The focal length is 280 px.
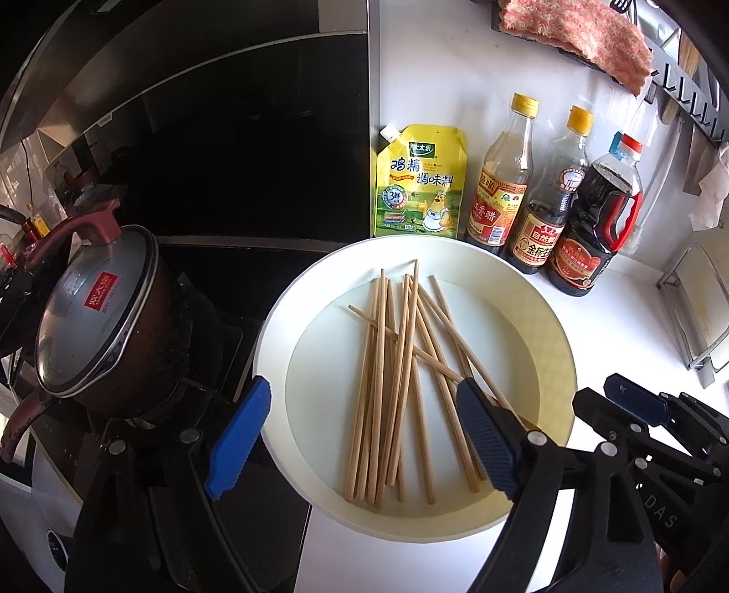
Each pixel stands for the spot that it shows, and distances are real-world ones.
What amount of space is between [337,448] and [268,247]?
0.31 m

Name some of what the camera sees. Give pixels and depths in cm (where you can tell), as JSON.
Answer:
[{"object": "seasoning pouch", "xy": [417, 183], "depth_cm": 35.9}, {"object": "lidded pot", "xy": [91, 310]}, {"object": "white basin", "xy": [542, 315], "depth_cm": 24.9}]

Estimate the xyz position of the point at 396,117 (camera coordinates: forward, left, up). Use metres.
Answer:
(0.307, -0.043, 0.250)

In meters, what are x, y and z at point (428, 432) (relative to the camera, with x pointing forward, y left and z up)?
(0.227, -0.058, -0.113)

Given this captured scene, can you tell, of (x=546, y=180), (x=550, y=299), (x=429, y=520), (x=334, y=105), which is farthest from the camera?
(x=550, y=299)

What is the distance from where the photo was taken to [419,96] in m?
0.28

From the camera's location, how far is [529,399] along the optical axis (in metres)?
0.24

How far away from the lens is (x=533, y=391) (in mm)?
243

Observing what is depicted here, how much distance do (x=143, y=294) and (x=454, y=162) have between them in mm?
383

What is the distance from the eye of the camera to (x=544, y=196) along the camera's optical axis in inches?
11.20

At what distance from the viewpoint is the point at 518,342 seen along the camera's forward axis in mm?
279

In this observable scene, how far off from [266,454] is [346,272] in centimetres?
20.9

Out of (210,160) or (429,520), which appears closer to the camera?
(429,520)

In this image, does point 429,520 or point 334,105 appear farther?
point 334,105

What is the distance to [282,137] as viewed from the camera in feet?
0.90

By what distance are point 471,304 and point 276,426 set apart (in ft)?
0.81

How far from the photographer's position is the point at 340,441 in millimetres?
223

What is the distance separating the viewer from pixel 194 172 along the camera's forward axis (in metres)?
0.32
